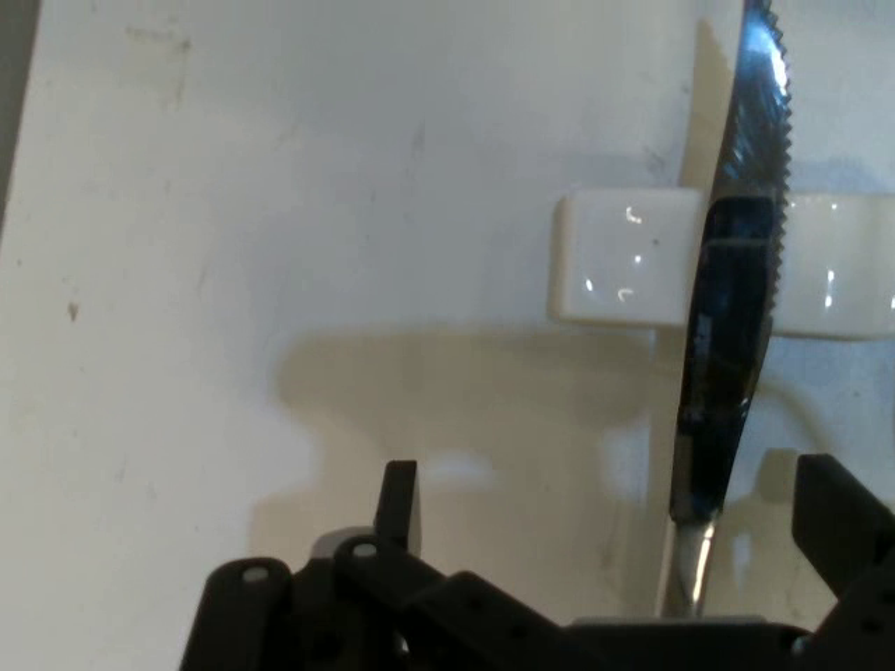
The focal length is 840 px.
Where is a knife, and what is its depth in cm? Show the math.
Location: (737, 266)
Edges: (692, 304), (770, 316)
Size in the image = sqrt((770 - 692)^2 + (316 - 304)^2) = 79 px
Real size ≈ 1.7 cm
Depth = focal length * real size / size in the image = 840 * 1.7 / 79 = 18.1 cm
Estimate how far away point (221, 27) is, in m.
0.232
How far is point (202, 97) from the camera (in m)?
0.233
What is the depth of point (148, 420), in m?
0.237
